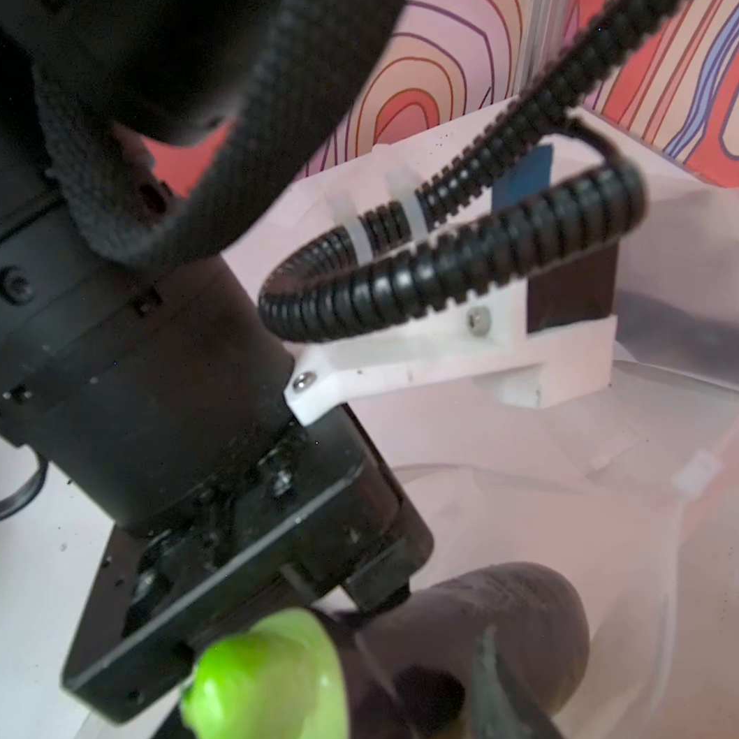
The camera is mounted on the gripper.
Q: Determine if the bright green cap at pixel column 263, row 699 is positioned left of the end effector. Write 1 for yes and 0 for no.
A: 1
